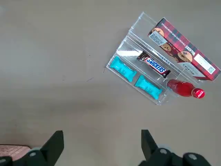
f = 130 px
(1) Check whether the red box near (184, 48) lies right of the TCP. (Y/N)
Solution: Y
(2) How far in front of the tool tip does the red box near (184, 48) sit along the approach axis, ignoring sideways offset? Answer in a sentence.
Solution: In the pointing direction, the distance still to close between the jaws and the red box near (184, 48) is 24.7 cm.
